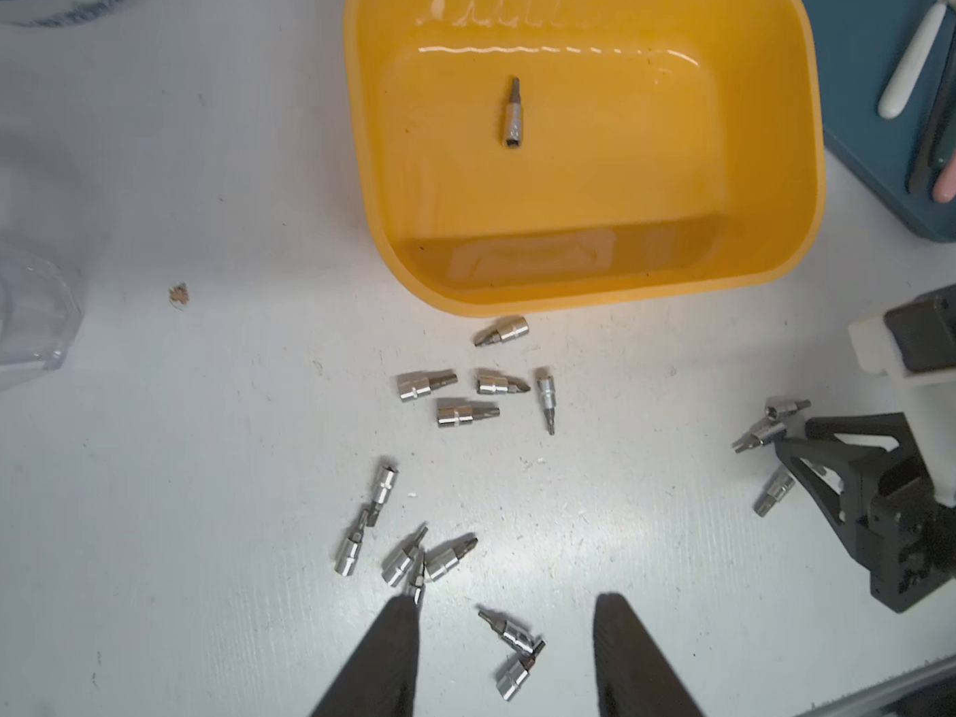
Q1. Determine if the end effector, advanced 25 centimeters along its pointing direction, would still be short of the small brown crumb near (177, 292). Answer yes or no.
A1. no

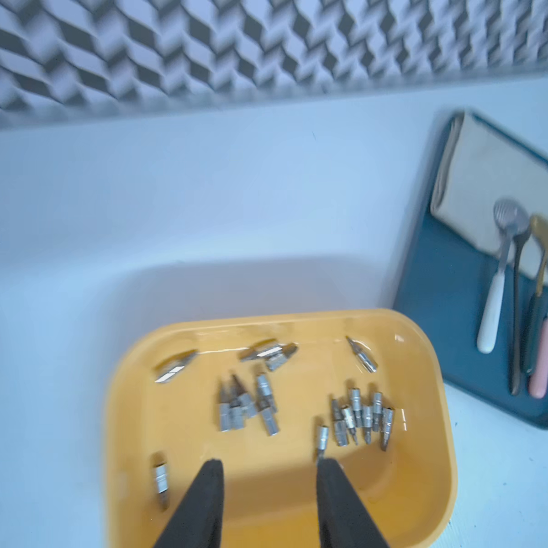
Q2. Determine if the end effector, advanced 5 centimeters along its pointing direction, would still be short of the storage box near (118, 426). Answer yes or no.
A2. yes

